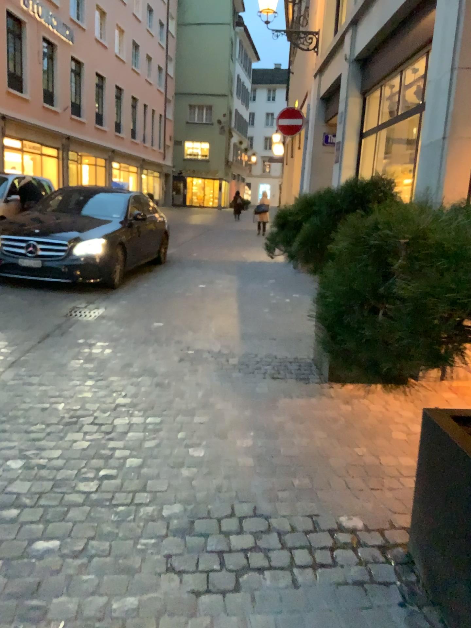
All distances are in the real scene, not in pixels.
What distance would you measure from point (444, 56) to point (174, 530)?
3513 millimetres

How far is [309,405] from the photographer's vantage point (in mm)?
3422

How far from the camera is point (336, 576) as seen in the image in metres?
1.87

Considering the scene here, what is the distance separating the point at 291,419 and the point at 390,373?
69.8 inches

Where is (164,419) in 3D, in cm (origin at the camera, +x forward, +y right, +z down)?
(315, -42, 67)

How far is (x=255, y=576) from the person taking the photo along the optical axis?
1856 millimetres

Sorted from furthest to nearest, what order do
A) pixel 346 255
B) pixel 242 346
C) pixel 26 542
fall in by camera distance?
pixel 242 346
pixel 26 542
pixel 346 255

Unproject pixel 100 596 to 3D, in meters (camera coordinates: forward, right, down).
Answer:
(1.73, -0.44, 0.95)

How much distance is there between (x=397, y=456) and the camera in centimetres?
273

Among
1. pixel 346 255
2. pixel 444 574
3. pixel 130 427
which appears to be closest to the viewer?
pixel 346 255

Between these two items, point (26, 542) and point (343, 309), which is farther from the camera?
point (26, 542)

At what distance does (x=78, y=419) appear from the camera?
3.10 m

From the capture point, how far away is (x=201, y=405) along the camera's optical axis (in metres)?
3.38

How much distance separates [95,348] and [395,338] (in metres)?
3.65

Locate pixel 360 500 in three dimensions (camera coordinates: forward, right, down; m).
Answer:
(2.34, 0.56, 0.86)

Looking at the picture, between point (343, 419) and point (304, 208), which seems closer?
point (343, 419)

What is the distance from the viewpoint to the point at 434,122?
3.75 m

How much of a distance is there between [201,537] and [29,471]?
961mm

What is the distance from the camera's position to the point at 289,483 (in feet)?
8.11

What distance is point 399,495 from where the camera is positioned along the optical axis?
2383mm

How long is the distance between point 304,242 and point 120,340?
6.64 ft

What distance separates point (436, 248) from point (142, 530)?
1.60 m

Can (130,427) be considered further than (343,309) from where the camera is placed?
Yes
